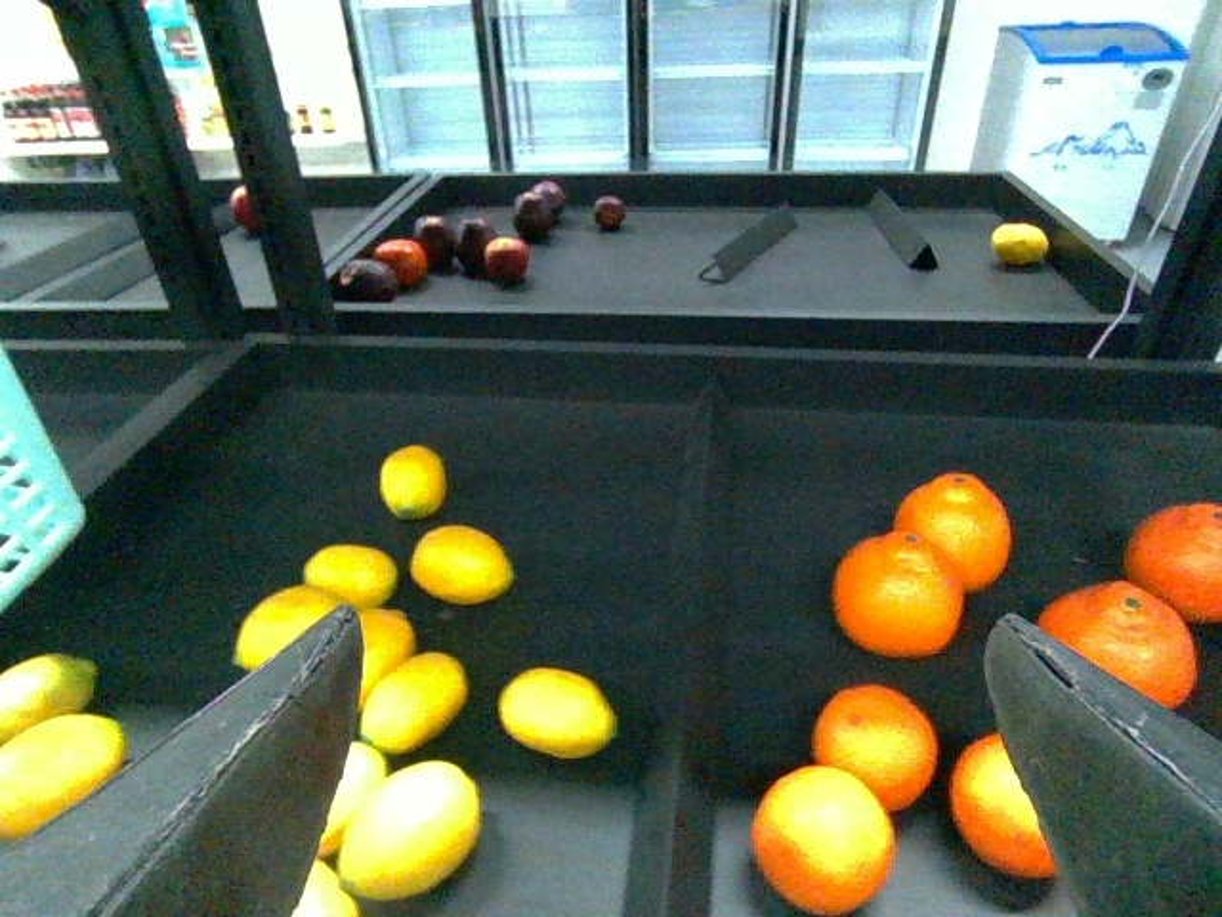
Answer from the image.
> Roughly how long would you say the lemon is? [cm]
8.4
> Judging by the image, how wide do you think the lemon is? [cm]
5.8
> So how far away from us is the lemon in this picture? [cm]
50.9
